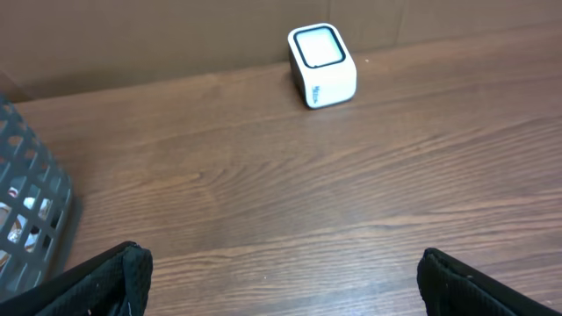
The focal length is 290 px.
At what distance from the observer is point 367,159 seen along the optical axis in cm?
41.5

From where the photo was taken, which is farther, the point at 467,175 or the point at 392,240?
the point at 467,175

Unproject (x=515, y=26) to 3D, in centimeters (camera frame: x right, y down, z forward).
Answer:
(49.7, -28.2, 60.3)

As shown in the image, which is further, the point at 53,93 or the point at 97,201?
the point at 53,93

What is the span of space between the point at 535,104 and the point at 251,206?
484 millimetres

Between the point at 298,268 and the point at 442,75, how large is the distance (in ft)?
1.46

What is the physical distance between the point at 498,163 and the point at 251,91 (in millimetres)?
408

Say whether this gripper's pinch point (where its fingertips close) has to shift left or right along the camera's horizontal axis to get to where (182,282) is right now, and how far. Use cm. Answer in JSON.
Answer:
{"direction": "left", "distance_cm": 11.3}

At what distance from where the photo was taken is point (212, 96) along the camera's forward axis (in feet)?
1.75

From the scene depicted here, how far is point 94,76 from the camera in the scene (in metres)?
0.59

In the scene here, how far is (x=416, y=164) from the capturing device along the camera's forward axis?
40.3 centimetres

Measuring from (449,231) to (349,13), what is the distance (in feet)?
1.38

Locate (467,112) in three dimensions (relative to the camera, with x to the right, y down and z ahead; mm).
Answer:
(301, -75, 460)

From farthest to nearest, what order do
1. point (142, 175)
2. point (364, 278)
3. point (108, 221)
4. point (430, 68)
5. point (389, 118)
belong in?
point (430, 68)
point (389, 118)
point (142, 175)
point (108, 221)
point (364, 278)

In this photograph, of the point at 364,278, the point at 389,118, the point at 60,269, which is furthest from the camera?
the point at 389,118

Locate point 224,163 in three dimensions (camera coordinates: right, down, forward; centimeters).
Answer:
(-8.7, 0.7, 43.0)

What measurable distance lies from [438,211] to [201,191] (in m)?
0.31

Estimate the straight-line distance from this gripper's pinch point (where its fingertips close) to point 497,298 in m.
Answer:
0.06

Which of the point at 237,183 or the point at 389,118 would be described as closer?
the point at 237,183

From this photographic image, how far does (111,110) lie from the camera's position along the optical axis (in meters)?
0.53

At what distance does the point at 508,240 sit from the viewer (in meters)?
0.33

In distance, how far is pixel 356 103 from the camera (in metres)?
0.49

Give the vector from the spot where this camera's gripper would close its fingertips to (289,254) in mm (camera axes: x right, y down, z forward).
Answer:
(9, 78, 241)

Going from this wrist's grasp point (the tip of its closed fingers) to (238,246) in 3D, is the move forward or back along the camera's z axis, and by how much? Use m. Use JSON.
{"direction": "forward", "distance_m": 0.251}

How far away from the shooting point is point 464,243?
329 mm

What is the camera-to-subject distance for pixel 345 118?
1.546ft

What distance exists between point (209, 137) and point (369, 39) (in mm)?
381
